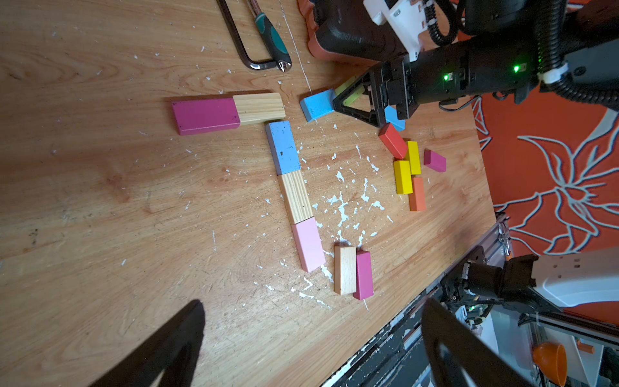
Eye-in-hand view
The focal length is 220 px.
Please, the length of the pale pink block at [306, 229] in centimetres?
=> 5.9 cm.
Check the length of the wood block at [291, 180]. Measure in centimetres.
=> 5.9 cm.
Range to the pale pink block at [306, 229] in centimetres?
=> 27.5 cm.
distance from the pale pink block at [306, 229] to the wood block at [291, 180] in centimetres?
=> 6.1 cm.
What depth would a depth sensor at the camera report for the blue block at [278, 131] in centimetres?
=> 26.7 cm.
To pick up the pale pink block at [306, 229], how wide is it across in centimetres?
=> 3.2 cm.
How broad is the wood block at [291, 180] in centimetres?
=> 3.0 cm.
